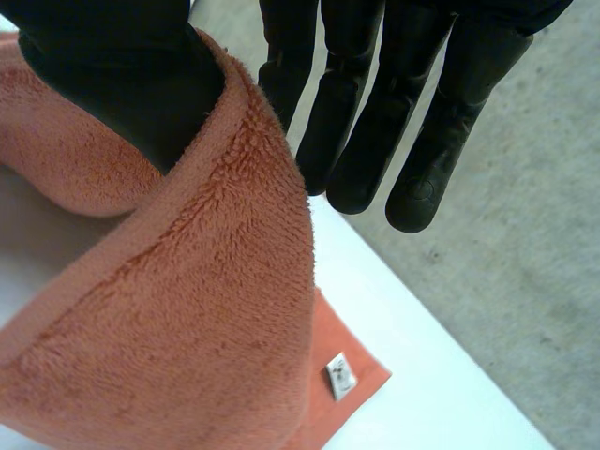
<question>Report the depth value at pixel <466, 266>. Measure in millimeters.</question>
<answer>611 millimeters</answer>
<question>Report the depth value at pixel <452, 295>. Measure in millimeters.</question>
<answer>626 millimeters</answer>
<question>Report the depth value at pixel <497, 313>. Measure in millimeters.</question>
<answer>592 millimeters</answer>
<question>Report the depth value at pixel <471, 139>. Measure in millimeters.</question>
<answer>592 millimeters</answer>
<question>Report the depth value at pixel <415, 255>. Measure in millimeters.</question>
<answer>651 millimeters</answer>
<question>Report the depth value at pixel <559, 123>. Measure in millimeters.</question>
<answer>532 millimeters</answer>
